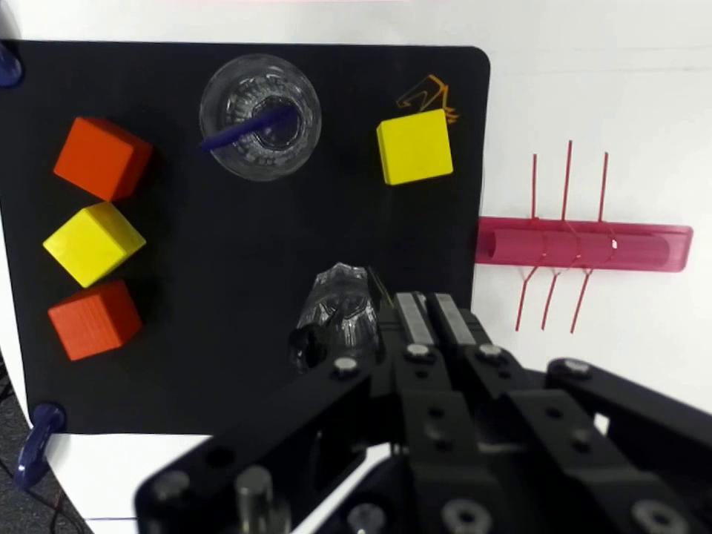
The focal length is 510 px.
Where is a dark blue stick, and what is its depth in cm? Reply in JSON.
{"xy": [288, 112], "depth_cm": 41.3}
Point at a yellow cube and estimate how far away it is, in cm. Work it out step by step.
Position in the image: (96, 239)
Edge pixels: (64, 268), (124, 216)
Span in pixels = sqrt((124 - 64)^2 + (268 - 216)^2) = 79 px
Actual span: about 6.5 cm
Depth = focal length * actual span / span in pixels = 510 * 6.5 / 79 = 42.0 cm
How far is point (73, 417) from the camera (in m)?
0.512
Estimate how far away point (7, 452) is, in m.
1.355
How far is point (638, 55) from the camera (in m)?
0.426
